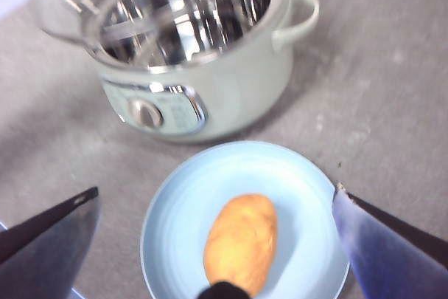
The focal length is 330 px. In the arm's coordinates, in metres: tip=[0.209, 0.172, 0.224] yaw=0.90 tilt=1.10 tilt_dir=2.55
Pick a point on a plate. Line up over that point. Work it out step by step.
Plate: pixel (176, 214)
Where the gripper would land: below the picture
Offset right in the picture ≈ -0.076 m
Offset up in the picture ≈ 0.102 m
Picture right, in the arm's axes = (cos(yaw), sin(yaw)) = (cos(0.90), sin(0.90)) = (0.622, 0.783)
Picture up, in the arm's axes = (-sin(yaw), cos(yaw)) = (-0.783, 0.622)
Move = offset right · picture right + offset up · picture up = -0.076 · (0.622, 0.783) + 0.102 · (-0.783, 0.622) = (-0.127, 0.004) m
New position = tip + move = (0.209, 0.172) + (-0.127, 0.004) = (0.082, 0.176) m
Length of the move = √((-0.127)² + 0.004²) = 0.127 m
Lined up before the move (within 0.02 m)? 0.127 ≥ 0.02, so no
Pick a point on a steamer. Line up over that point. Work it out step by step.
Steamer: pixel (198, 97)
Where the gripper would land: below the picture
Offset right in the picture ≈ -0.037 m
Offset up in the picture ≈ 0.180 m
Picture right, in the arm's axes = (cos(yaw), sin(yaw)) = (cos(0.90), sin(0.90)) = (0.622, 0.783)
Picture up, in the arm's axes = (-sin(yaw), cos(yaw)) = (-0.783, 0.622)
Move = offset right · picture right + offset up · picture up = -0.037 · (0.622, 0.783) + 0.180 · (-0.783, 0.622) = (-0.164, 0.083) m
New position = tip + move = (0.209, 0.172) + (-0.164, 0.083) = (0.045, 0.255) m
Length of the move = √((-0.164)² + 0.083²) = 0.184 m
Lined up before the move (within 0.02 m)? 0.184 ≥ 0.02, so no
